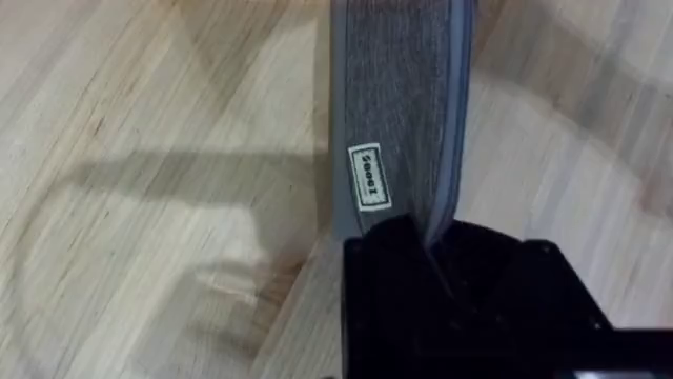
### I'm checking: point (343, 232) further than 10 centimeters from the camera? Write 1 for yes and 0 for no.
1

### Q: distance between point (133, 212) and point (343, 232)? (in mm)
126 millimeters

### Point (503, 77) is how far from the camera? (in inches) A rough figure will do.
12 inches

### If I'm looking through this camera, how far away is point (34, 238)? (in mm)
211 millimeters

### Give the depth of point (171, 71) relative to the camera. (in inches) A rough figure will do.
9 inches

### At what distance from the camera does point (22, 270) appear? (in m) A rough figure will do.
0.21 meters

